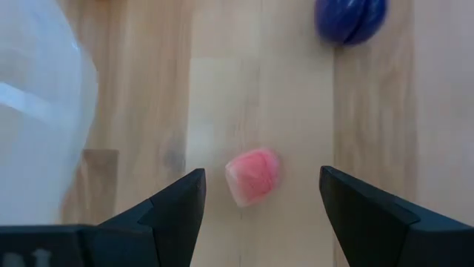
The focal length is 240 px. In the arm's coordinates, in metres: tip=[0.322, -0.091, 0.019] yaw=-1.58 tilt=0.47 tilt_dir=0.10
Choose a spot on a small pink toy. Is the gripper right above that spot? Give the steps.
Small pink toy: pixel (252, 170)
Going straight down, the gripper lands at: (260, 175)
Error right in the picture ≈ -0.004 m
Error up in the picture ≈ 0.003 m
Picture right, in the arm's axes = (cos(yaw), sin(yaw)) = (cos(-1.58), sin(-1.58)) = (-0.009, -1.000)
Picture up, in the arm's axes = (-sin(yaw), cos(yaw)) = (1.000, -0.009)
Move = error right × picture right + error up × picture up = -0.004 × (-0.009, -1.000) + 0.003 × (1.000, -0.009) = (0.003, 0.004) m
Goal = tip + move = (0.322, -0.091) + (0.003, 0.004) = (0.325, -0.087) m
Length of the move = √(0.003² + 0.004²) = 0.005 m
Lined up (within 0.02 m)? 0.005 < 0.02, so yes
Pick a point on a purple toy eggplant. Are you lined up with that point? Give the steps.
Purple toy eggplant: pixel (349, 19)
Going straight down, the gripper lands at: (260, 175)
Error right in the picture ≈ 0.043 m
Error up in the picture ≈ 0.075 m
Picture right, in the arm's axes = (cos(yaw), sin(yaw)) = (cos(-1.58), sin(-1.58)) = (-0.009, -1.000)
Picture up, in the arm's axes = (-sin(yaw), cos(yaw)) = (1.000, -0.009)
Move = error right × picture right + error up × picture up = 0.043 × (-0.009, -1.000) + 0.075 × (1.000, -0.009) = (0.075, -0.044) m
Goal = tip + move = (0.322, -0.091) + (0.075, -0.044) = (0.397, -0.135) m
Length of the move = √(0.075² + (-0.044)²) = 0.087 m
Lined up (within 0.02 m)? 0.087 ≥ 0.02, so no
